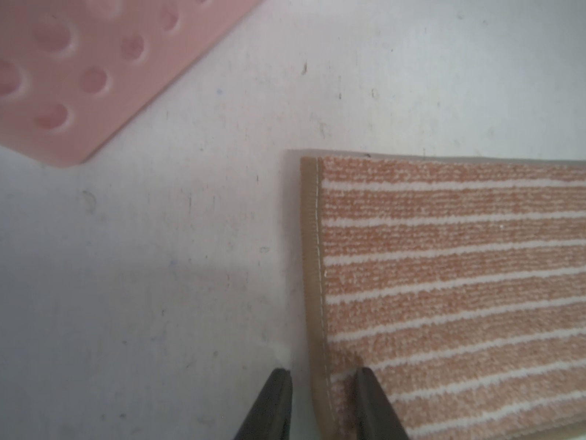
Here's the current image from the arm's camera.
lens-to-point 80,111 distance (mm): 73
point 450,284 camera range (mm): 109
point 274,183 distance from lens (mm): 106
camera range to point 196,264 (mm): 96
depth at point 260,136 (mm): 107
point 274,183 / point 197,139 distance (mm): 36
